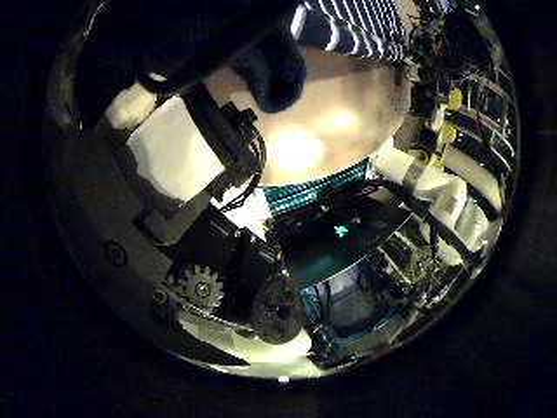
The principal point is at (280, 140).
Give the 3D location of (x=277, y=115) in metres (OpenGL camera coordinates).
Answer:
(-0.004, 0.033, -0.170)

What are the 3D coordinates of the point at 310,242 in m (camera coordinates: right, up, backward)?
(0.083, -0.280, -0.299)

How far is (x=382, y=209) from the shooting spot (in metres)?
0.31

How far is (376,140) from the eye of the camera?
0.25 meters

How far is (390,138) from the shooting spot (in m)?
0.36

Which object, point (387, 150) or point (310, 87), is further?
point (387, 150)

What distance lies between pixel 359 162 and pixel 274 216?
29.0 cm

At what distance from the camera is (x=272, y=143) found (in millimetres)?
181

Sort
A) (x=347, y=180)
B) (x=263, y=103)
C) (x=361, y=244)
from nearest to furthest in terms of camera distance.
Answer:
(x=263, y=103)
(x=361, y=244)
(x=347, y=180)

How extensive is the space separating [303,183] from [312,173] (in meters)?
0.10

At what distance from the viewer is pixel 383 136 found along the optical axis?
0.26 metres

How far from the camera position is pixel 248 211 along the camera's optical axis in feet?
0.82

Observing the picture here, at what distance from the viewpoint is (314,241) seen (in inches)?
11.86

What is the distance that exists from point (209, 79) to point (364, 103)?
0.24 metres

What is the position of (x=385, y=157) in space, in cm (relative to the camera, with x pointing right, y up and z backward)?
(31.4, -5.0, -32.6)

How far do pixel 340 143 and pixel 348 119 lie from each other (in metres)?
0.04

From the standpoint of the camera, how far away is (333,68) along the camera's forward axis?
169 mm

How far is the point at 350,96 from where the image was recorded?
7.62 inches

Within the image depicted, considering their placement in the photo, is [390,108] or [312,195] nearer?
[390,108]

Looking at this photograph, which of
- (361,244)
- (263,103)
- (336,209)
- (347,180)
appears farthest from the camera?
(347,180)

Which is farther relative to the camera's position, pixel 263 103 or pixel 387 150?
pixel 387 150

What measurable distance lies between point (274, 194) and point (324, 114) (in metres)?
0.21

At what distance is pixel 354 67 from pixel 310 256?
16.37 inches
